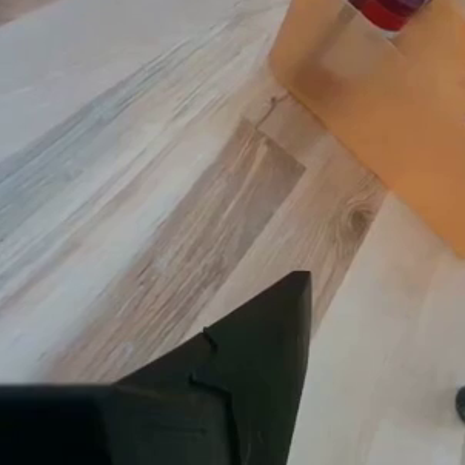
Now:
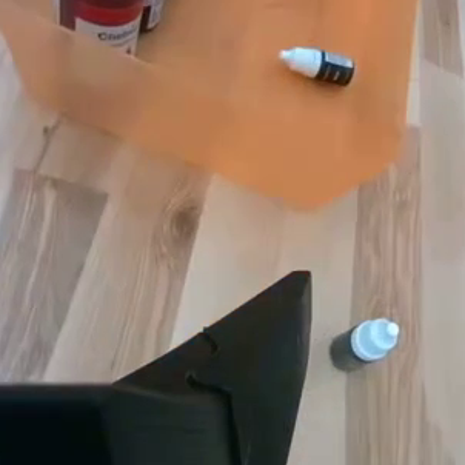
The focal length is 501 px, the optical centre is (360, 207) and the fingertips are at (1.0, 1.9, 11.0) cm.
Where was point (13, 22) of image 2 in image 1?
out of view
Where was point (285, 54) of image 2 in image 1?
out of view
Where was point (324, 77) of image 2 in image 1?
out of view
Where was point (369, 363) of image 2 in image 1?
out of view
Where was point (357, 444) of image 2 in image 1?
out of view
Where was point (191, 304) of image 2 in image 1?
[345, 292]
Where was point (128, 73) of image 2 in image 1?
[381, 62]
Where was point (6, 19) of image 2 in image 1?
out of view
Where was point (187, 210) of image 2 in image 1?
[363, 211]
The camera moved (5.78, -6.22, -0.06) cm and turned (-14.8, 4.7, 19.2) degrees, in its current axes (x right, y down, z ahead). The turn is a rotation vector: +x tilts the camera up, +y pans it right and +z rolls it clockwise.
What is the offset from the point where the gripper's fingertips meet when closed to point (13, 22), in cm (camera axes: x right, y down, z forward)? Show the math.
Same point in image 1: out of view, so can't triangulate
Estimated depth ≈ 19.2 cm
Right of the camera ≈ -13.5 cm
Down from the camera ≈ -7.2 cm
Offset = (right, down, depth) − fingertips = (-13.5, -7.2, 19.2) − (1.0, 1.9, 11.0) = (-14.5, -9.1, 8.2) cm
Between the fingers? no
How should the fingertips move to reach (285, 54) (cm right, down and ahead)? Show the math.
Same point in image 1: out of view, so can't triangulate
Estimated depth ≈ 31.4 cm
Right of the camera = (x − centre x) × depth ÷ focal length = (285 − 360) × 31.4 ÷ 501 = -4.7 cm
Down from the camera = (y − centre y) × depth ÷ focal length = (54 − 207) × 31.4 ÷ 501 = -9.6 cm
Offset = (right, down, depth) − fingertips = (-4.7, -9.6, 31.4) − (1.0, 1.9, 11.0) = (-5.7, -11.5, 20.4) cm
Between the fingers? no
